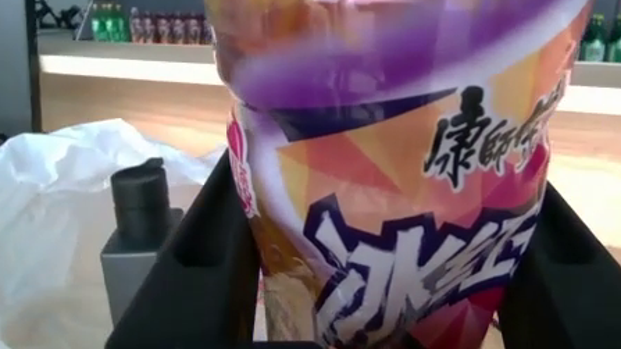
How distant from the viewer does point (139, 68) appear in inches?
18.06

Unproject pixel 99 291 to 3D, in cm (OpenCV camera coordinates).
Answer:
(-14.2, 7.8, 32.0)

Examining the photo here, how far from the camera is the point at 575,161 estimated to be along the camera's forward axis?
0.419 meters

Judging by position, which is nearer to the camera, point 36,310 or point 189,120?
point 36,310

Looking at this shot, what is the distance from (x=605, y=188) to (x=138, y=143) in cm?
41.2

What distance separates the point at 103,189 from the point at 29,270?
62 mm

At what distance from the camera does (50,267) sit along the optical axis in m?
0.297

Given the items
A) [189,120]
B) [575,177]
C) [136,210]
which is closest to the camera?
[136,210]

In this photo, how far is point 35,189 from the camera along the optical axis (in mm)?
287

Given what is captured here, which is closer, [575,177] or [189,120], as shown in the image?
[575,177]

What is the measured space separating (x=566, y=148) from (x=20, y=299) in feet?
1.463

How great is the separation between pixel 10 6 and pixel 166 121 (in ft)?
0.651

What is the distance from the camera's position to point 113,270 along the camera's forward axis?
25.1 cm

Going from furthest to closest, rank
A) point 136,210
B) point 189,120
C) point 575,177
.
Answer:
1. point 189,120
2. point 575,177
3. point 136,210

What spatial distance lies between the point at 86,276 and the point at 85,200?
0.168 feet

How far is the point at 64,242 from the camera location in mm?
302

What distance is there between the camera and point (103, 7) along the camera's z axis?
1863 millimetres

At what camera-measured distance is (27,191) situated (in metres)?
0.284

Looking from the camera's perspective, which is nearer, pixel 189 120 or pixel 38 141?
pixel 38 141

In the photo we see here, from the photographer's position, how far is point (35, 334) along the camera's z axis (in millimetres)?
291

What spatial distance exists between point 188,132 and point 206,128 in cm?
3.0

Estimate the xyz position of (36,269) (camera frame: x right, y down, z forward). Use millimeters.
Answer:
(-167, 57, 291)

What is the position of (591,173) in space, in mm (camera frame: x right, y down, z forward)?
(267, -1, 418)
